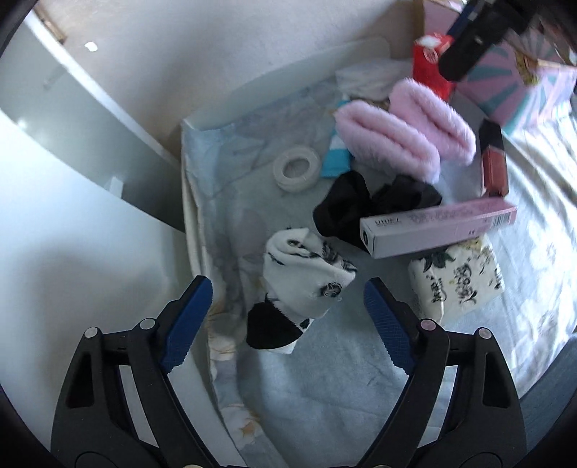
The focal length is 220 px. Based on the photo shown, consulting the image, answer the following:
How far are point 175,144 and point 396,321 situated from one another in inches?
12.25

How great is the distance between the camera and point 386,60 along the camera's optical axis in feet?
0.72

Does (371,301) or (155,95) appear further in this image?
(155,95)

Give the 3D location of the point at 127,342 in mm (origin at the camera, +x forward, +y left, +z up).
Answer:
(59, 60, -41)

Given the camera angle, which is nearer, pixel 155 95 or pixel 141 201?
pixel 155 95

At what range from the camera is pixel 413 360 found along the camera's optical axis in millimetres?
59

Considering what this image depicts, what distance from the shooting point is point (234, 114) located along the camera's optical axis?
0.863 feet

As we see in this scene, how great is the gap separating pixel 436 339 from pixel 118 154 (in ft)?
1.04

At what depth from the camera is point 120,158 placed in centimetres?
20.2

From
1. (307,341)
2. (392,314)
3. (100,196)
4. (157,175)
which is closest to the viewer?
(392,314)

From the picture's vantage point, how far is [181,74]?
18.3cm

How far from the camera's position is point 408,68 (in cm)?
20.0

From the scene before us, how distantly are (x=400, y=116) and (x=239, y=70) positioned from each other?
0.19 meters

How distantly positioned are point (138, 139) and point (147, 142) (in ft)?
0.05

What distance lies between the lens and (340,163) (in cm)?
20.2

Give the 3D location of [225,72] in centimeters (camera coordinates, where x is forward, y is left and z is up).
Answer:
(20.5, 7.2, 18.5)

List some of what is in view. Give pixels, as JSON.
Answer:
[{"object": "pink box", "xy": [438, 226]}, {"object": "black-and-white sock", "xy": [302, 273]}]

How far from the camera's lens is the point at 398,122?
5.04 inches
